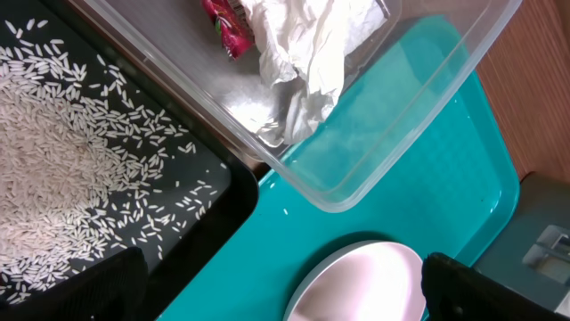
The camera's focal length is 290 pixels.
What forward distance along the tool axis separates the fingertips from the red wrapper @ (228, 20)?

around 4 in

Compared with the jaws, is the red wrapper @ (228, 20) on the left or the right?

left

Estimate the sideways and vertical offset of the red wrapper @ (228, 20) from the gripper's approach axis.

left by 1 in, up by 3 in

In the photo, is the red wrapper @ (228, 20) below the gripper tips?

no

